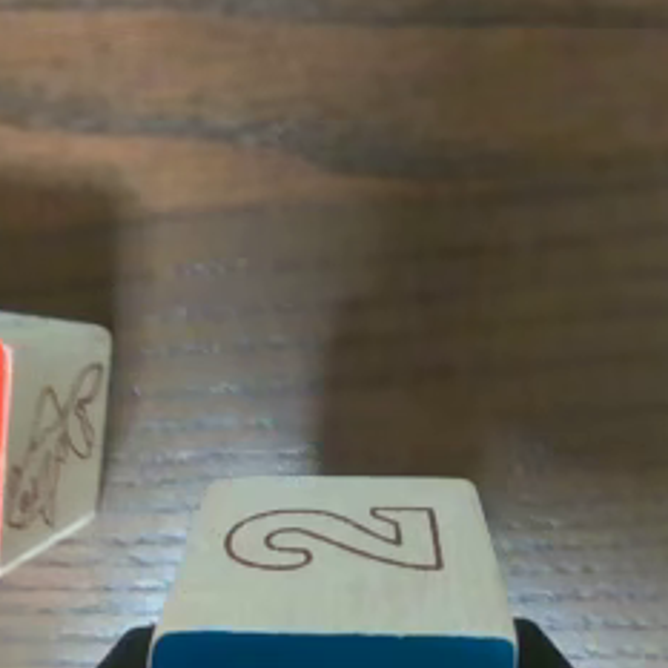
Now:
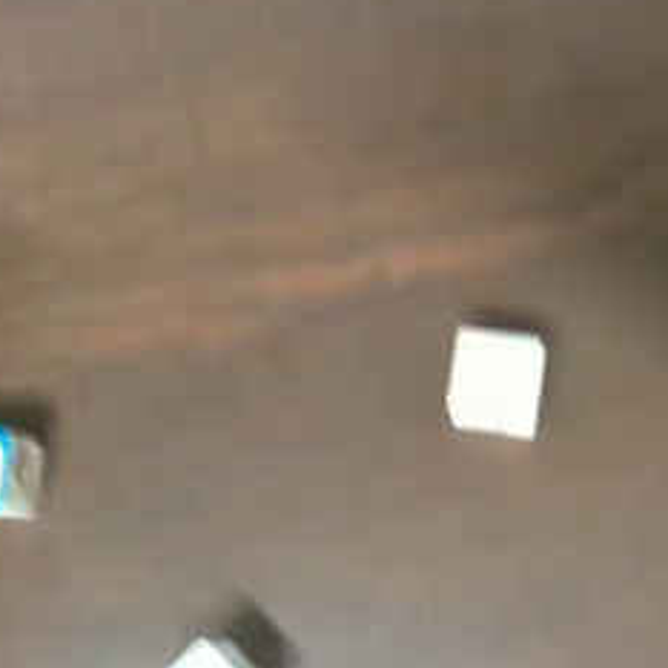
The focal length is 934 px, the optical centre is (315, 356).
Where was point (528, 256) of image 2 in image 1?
out of view
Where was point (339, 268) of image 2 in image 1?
out of view
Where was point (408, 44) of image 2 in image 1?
out of view
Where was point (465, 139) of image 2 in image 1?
out of view
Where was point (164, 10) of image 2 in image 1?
out of view
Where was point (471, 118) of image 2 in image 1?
out of view
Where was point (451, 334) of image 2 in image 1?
out of view
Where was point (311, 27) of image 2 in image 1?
out of view
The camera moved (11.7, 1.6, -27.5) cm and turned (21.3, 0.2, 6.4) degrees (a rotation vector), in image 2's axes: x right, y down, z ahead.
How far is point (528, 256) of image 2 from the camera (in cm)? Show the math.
Same point in image 1: out of view, so can't triangulate
Estimated depth: about 37.7 cm
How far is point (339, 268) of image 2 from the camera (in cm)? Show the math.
Same point in image 1: out of view, so can't triangulate
Estimated depth: about 39.2 cm
